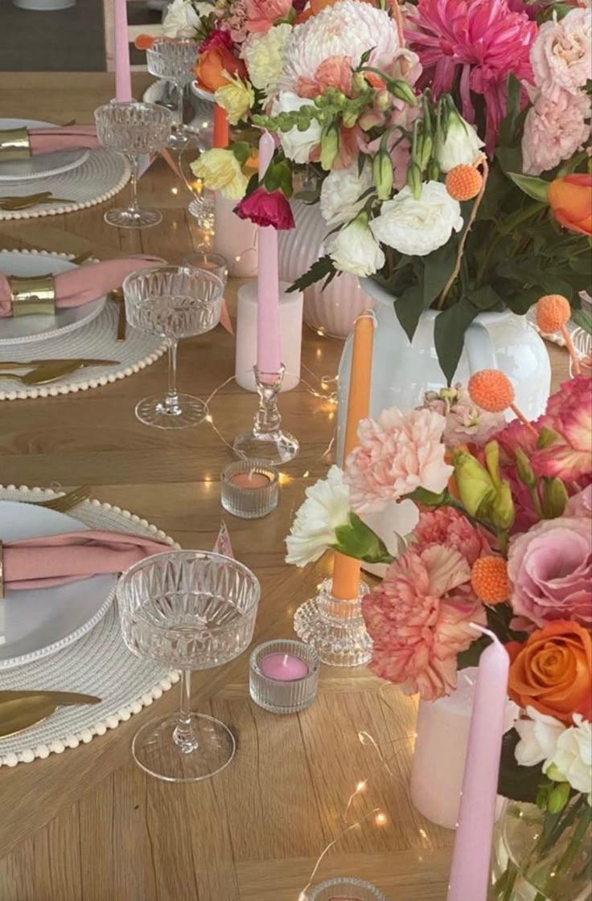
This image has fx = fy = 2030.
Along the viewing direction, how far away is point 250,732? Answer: 1.50 m
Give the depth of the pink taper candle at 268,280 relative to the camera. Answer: 1.78 m
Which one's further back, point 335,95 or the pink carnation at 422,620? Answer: point 335,95
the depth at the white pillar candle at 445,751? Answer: 1.40 m
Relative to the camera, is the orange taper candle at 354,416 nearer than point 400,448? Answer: no
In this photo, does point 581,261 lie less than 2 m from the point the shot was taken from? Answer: yes
